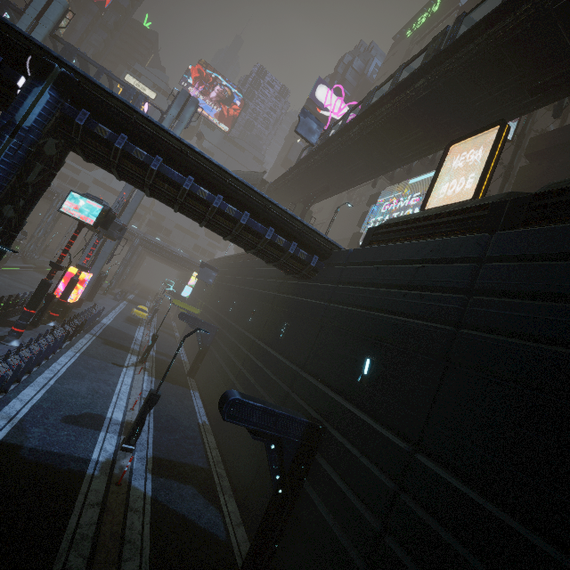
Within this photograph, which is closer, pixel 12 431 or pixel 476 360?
pixel 476 360

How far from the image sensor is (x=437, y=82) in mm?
15891

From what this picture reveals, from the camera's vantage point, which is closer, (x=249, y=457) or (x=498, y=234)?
(x=498, y=234)

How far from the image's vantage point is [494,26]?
13.1 m

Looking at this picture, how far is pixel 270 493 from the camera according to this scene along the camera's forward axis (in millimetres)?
10492

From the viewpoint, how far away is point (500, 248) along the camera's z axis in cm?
723

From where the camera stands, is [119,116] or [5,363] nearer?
[119,116]

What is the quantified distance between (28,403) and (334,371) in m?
12.7

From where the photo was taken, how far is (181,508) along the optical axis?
10.1m

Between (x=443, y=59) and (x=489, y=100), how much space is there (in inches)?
133

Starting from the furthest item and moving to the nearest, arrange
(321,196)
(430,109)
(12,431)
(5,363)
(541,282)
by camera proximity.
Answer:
1. (321,196)
2. (430,109)
3. (5,363)
4. (12,431)
5. (541,282)

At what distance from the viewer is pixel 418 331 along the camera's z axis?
813 centimetres

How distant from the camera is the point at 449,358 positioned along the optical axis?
731 cm

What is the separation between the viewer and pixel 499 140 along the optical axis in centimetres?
1097

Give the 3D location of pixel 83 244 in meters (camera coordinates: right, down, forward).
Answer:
(-55.78, -11.21, 78.81)

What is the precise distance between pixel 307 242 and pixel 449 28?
15.9 meters

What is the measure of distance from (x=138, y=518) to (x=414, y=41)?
83.2 m

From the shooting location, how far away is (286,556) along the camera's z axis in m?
8.64

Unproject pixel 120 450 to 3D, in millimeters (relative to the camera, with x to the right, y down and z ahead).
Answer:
(-6626, 6662, 11492)

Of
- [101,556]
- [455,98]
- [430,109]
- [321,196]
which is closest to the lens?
[101,556]

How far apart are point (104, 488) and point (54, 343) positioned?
408 inches

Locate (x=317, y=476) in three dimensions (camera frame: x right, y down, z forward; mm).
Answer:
(999, 5898, 8758)

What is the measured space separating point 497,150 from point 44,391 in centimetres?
2188
